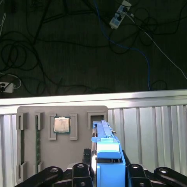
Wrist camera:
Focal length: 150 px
### Which has the lower depth value, the surface at <92, 107> or the surface at <100, 34>?
the surface at <92, 107>

### Is the chip at pixel <61, 125> in front of the surface at <94, 36>, as seen from the camera? Yes or no?
yes

### Does the surface at <62, 7> appear closer to the camera than the disk at pixel <105, 146> in this picture? Yes or no?
no

